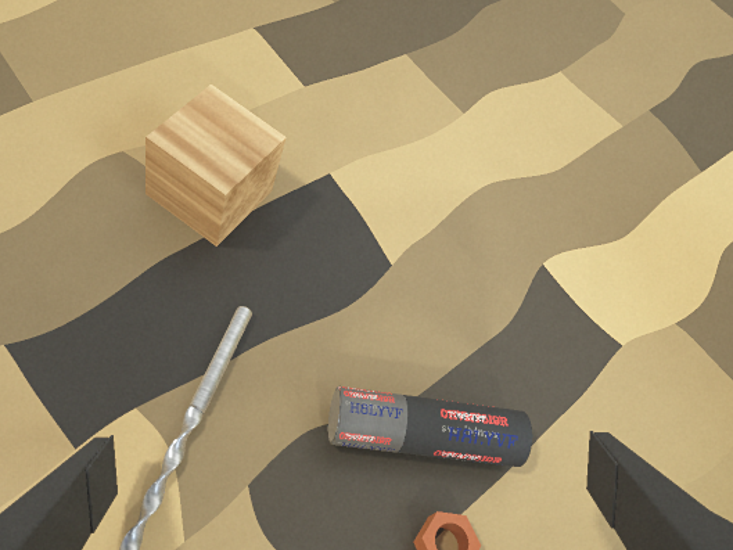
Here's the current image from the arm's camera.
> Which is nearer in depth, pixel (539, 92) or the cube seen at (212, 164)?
The cube seen at (212, 164).
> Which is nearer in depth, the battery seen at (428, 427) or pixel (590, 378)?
The battery seen at (428, 427).
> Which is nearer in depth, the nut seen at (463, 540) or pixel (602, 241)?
The nut seen at (463, 540).
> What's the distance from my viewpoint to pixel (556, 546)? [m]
Approx. 0.187 metres.
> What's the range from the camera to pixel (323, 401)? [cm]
Approx. 18.8 centimetres.
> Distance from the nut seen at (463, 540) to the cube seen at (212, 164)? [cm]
Approx. 11.2 centimetres.
